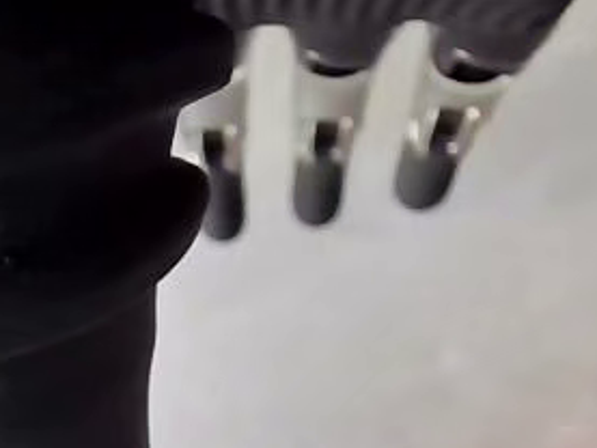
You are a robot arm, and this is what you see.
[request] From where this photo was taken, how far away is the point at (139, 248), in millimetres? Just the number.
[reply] 63
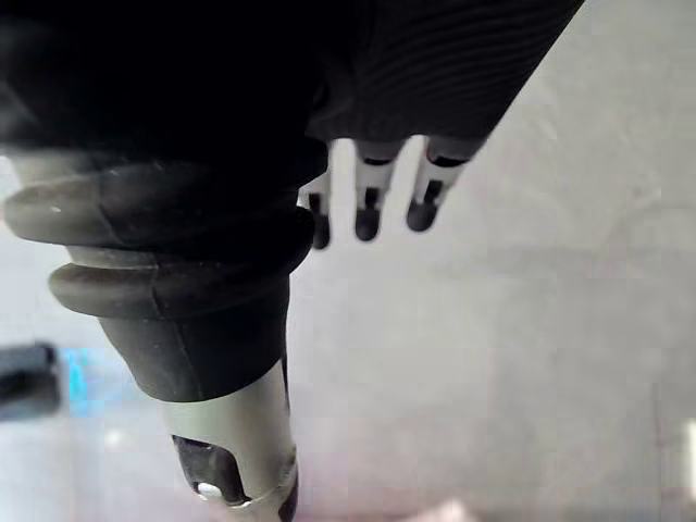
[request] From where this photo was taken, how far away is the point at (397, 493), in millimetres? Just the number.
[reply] 325
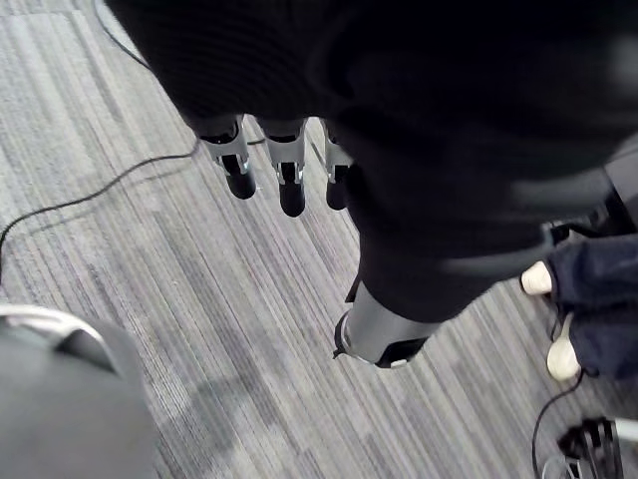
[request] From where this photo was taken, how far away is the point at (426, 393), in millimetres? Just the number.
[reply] 757
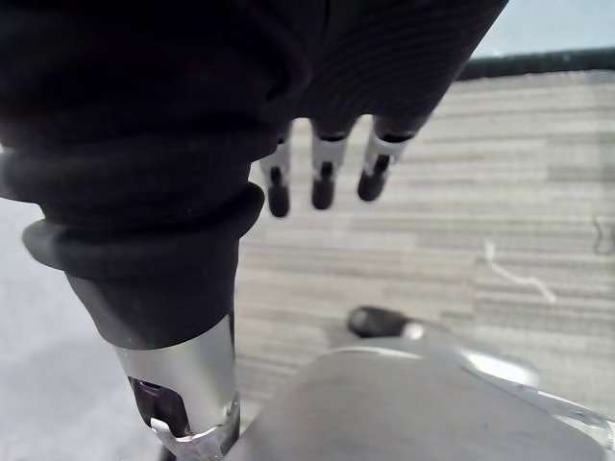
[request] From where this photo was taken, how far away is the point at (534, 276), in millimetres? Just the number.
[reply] 485
